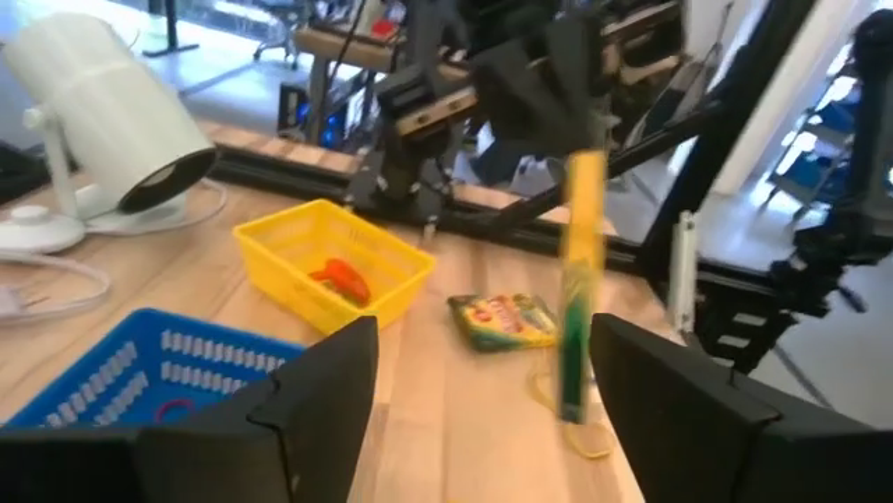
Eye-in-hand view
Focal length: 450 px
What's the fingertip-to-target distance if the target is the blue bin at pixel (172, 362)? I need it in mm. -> 281 mm
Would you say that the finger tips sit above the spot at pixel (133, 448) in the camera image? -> Yes
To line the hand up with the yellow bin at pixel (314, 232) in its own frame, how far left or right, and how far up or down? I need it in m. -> Left: 0.153 m; down: 0.083 m
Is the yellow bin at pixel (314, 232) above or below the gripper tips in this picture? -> Above
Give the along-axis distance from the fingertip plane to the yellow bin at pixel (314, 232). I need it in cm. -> 35.6 cm
